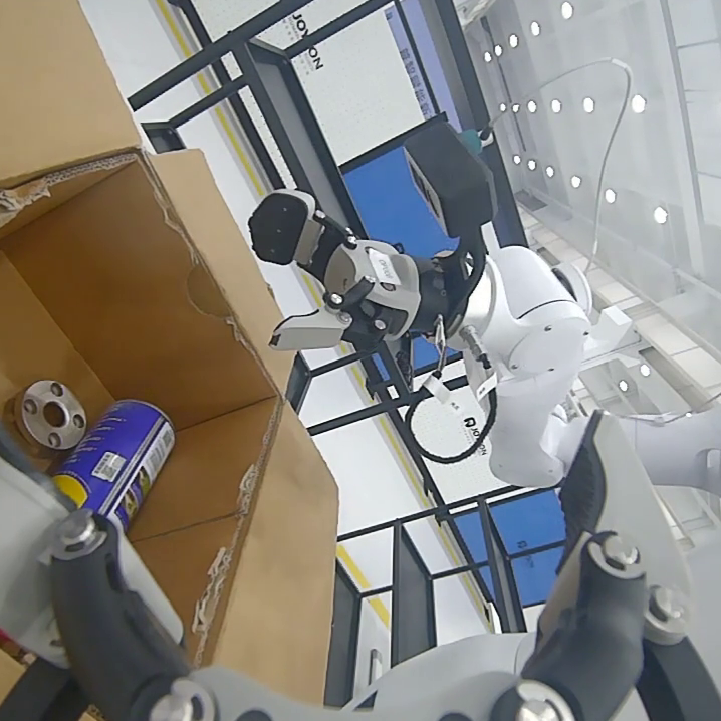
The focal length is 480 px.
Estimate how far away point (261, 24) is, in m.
0.771
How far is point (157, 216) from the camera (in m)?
0.343
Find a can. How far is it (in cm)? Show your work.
Pixel: (110, 470)
Opposite edges: (82, 438), (155, 477)
Size in pixels = √((155 - 82)² + (477 - 438)²) = 83 px
Physical size ≈ 5.8 cm
Distance from the camera = focal length × physical size / size in pixels = 480 × 5.8 / 83 = 33.5 cm
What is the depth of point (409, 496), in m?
3.557
